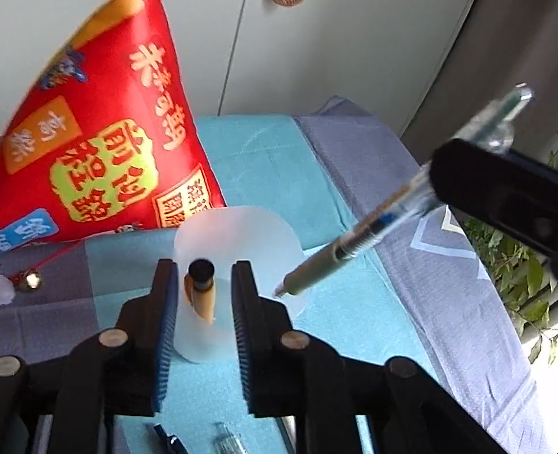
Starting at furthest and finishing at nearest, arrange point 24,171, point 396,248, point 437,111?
point 437,111
point 396,248
point 24,171

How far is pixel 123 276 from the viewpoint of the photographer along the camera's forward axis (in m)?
0.244

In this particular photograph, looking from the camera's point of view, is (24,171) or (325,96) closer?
(24,171)

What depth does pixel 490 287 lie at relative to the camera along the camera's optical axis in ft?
1.189

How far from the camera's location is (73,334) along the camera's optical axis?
20.6cm

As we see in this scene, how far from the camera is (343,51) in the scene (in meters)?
0.613

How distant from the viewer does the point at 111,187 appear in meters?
0.187

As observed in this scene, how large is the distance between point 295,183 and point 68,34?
387mm

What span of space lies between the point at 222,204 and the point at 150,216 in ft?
0.228

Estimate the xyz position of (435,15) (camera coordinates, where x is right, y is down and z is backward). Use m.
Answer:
(0.363, -0.427, -0.609)

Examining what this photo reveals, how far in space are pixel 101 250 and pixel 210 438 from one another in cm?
16.2

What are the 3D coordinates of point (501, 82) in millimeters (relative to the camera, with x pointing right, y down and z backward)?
(539, -302, -657)

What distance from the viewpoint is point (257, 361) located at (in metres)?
0.078

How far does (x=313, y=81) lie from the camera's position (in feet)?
2.148

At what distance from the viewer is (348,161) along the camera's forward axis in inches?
15.93

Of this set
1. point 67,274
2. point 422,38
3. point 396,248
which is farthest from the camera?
point 422,38

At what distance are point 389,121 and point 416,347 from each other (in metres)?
0.698

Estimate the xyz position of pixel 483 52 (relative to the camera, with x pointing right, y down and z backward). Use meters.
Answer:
(0.519, -0.386, -0.676)

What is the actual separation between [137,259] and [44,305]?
0.265 ft

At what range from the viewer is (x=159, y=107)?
18.9 cm

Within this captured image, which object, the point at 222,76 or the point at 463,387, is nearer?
the point at 463,387

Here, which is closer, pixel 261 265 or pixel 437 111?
pixel 261 265

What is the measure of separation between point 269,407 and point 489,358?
1.119ft
